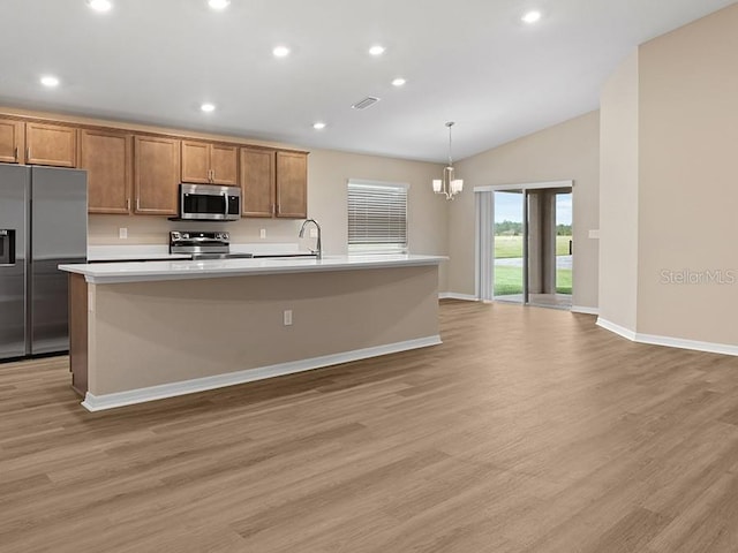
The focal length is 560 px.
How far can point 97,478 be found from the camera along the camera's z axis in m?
2.43

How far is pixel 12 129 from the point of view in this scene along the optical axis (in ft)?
16.8

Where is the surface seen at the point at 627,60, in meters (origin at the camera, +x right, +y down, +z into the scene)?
(2.74, -2.29, 5.88)

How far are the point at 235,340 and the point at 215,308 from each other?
297 millimetres

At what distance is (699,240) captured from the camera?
5.24 m

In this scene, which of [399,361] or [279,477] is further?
[399,361]

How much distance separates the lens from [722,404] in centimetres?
352

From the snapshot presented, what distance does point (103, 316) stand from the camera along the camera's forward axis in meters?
3.48

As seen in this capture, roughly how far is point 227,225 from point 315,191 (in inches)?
60.1

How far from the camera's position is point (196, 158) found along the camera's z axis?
639 centimetres

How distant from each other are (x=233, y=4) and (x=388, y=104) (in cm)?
283

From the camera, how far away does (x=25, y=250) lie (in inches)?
192

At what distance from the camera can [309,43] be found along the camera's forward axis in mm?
4695

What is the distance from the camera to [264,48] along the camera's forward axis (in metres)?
4.73

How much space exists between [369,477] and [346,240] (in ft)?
20.3

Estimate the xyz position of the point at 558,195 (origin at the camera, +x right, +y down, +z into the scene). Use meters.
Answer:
(2.92, -1.25, 8.55)

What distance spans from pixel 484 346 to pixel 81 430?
362cm

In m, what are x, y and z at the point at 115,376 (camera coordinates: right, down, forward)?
(-1.61, 0.63, 3.53)

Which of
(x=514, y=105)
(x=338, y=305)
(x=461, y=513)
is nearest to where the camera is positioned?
(x=461, y=513)

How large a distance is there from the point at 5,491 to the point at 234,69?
3.94 metres

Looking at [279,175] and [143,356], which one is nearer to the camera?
[143,356]

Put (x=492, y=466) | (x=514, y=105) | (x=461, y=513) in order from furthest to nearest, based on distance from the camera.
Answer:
(x=514, y=105) > (x=492, y=466) > (x=461, y=513)

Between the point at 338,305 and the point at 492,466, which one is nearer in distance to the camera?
the point at 492,466
